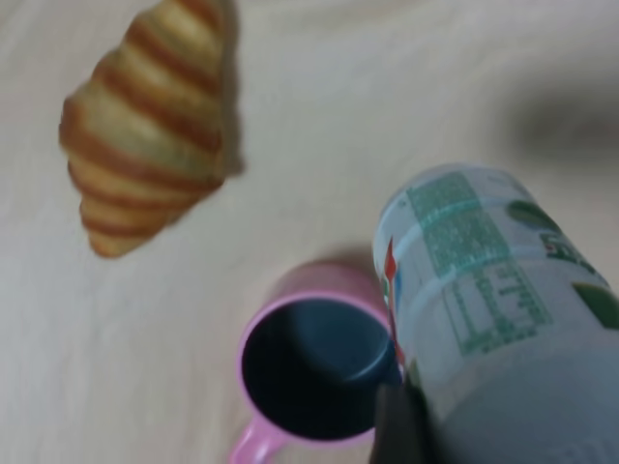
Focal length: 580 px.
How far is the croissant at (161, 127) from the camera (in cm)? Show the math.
Physical span ≈ 8.5 cm
Edges: (59, 131), (238, 125)
Span in pixels = √((238 - 59)² + (131 - 125)²) = 179 px
Distance = focal length · physical span / span in pixels = 580 · 8.5 / 179 = 27.5 cm
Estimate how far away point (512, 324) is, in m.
0.11
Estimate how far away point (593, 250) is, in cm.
30.4
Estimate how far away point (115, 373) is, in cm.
35.5
